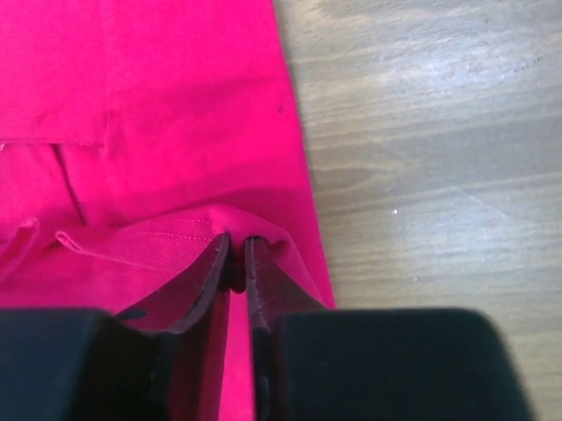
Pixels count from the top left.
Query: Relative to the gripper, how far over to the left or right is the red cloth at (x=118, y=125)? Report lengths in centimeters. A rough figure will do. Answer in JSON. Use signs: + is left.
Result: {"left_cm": 6}
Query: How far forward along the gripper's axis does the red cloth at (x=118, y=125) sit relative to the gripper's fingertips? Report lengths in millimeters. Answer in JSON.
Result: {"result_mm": 56}
